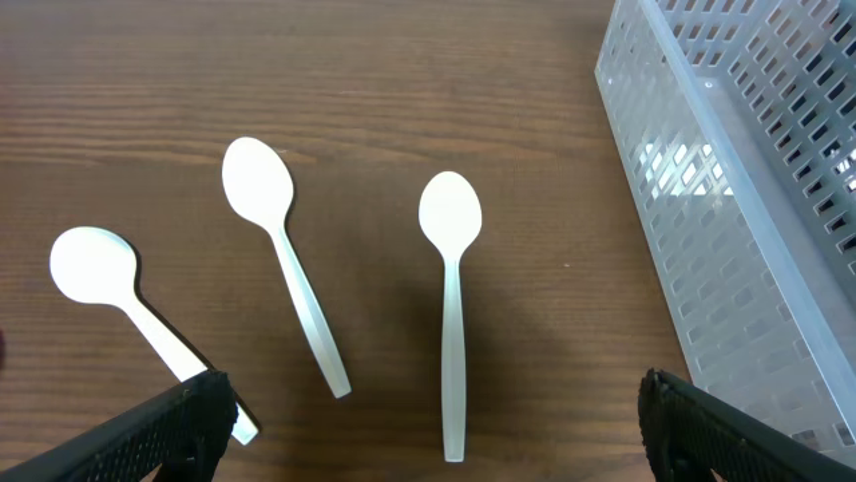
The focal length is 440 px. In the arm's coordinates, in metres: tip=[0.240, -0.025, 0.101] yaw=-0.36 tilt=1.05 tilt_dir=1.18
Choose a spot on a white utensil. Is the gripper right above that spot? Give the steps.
White utensil: at (94, 259)
Where the gripper would land: (415, 464)
Error right in the image ≈ -0.177 m
Error up in the image ≈ 0.098 m
Image right, in the arm's axes = (cos(yaw), sin(yaw)) = (cos(-0.36), sin(-0.36)) = (0.936, -0.352)
Image up, in the arm's axes = (-sin(yaw), cos(yaw)) = (0.352, 0.936)
Move = error right * image right + error up * image up = -0.177 * (0.936, -0.352) + 0.098 * (0.352, 0.936) = (-0.131, 0.154) m
New position = tip + move = (0.240, -0.025) + (-0.131, 0.154) = (0.109, 0.129) m
Distance to move = sqrt((-0.131)^2 + 0.154^2) = 0.202 m
Lined up (within 0.02 m)? 0.202 >= 0.02, so no
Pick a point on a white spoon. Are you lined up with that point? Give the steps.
White spoon: at (257, 180)
Where the gripper would land: (415, 464)
Error right in the image ≈ -0.099 m
Error up in the image ≈ 0.151 m
Image right, in the arm's axes = (cos(yaw), sin(yaw)) = (cos(-0.36), sin(-0.36)) = (0.936, -0.352)
Image up, in the arm's axes = (-sin(yaw), cos(yaw)) = (0.352, 0.936)
Move = error right * image right + error up * image up = -0.099 * (0.936, -0.352) + 0.151 * (0.352, 0.936) = (-0.040, 0.176) m
New position = tip + move = (0.240, -0.025) + (-0.040, 0.176) = (0.200, 0.151) m
Distance to move = sqrt((-0.040)^2 + 0.176^2) = 0.180 m
Lined up (within 0.02 m)? 0.180 >= 0.02, so no
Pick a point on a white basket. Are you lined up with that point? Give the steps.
White basket: at (726, 72)
Where the gripper would land: (415, 464)
Error right in the image ≈ 0.238 m
Error up in the image ≈ 0.276 m
Image right, in the arm's axes = (cos(yaw), sin(yaw)) = (cos(-0.36), sin(-0.36)) = (0.936, -0.352)
Image up, in the arm's axes = (-sin(yaw), cos(yaw)) = (0.352, 0.936)
Move = error right * image right + error up * image up = 0.238 * (0.936, -0.352) + 0.276 * (0.352, 0.936) = (0.320, 0.175) m
New position = tip + move = (0.240, -0.025) + (0.320, 0.175) = (0.560, 0.150) m
Distance to move = sqrt(0.320^2 + 0.175^2) = 0.365 m
Lined up (within 0.02 m)? 0.365 >= 0.02, so no
